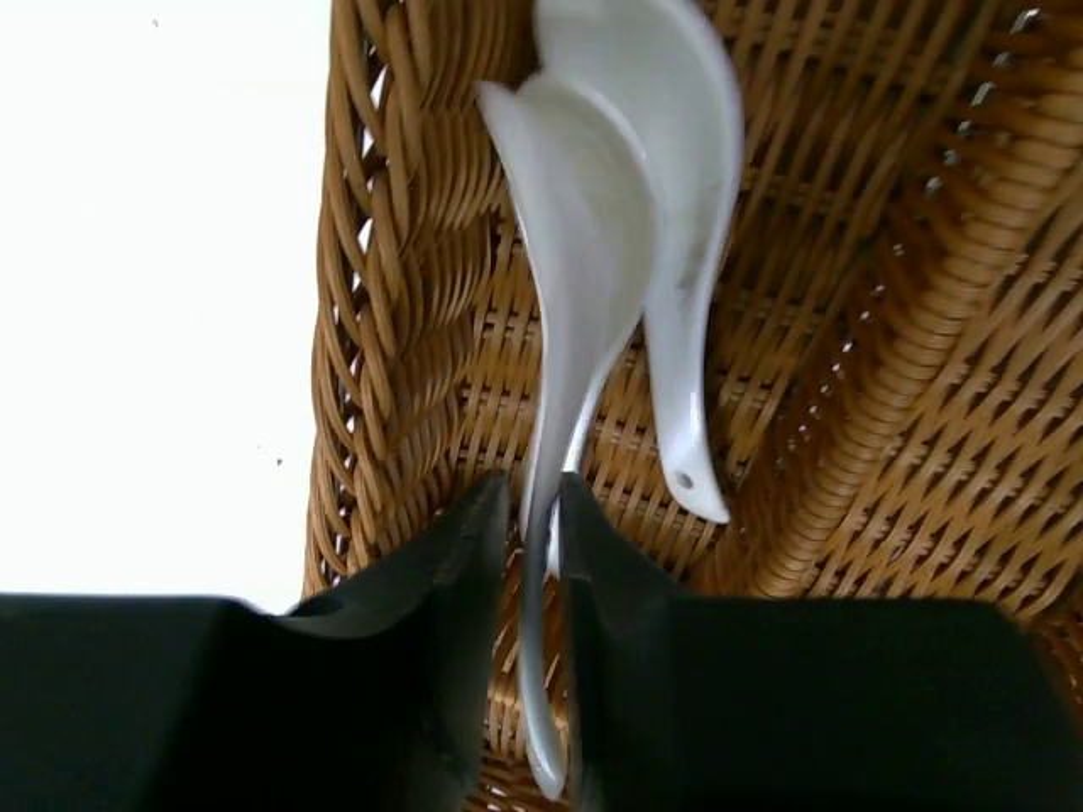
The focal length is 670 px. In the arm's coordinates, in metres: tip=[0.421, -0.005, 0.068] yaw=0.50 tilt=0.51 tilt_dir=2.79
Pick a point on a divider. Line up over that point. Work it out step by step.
Divider: pixel (914, 339)
Going straight down, the gripper lands at: (590, 399)
Error right in the picture ≈ 0.067 m
Error up in the picture ≈ 0.048 m
Picture right, in the arm's axes = (cos(yaw), sin(yaw)) = (cos(0.50), sin(0.50)) = (0.878, 0.479)
Picture up, in the arm's axes = (-sin(yaw), cos(yaw)) = (-0.479, 0.878)
Move = error right × picture right + error up × picture up = 0.067 × (0.878, 0.479) + 0.048 × (-0.479, 0.878) = (0.036, 0.074) m
Target = tip + move = (0.421, -0.005) + (0.036, 0.074) = (0.457, 0.069) m
Distance to move = √(0.036² + 0.074²) = 0.082 m
Already lined up (within 0.02 m)? 0.082 ≥ 0.02, so no
